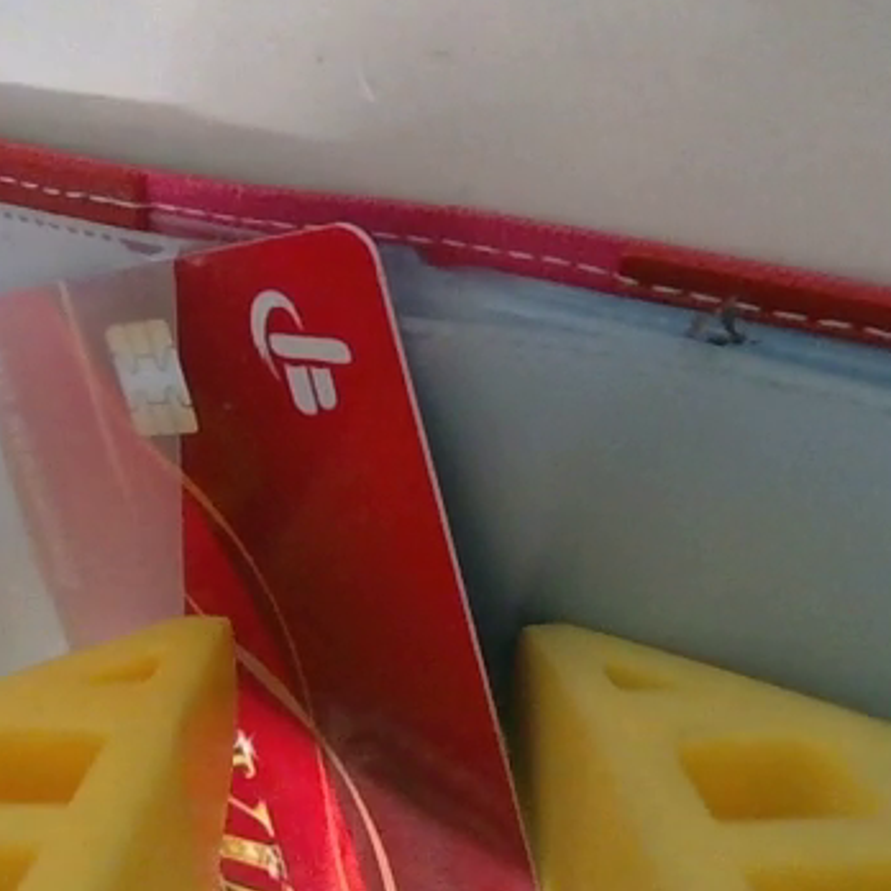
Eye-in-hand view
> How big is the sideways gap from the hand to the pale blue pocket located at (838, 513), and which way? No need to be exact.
3 centimetres right
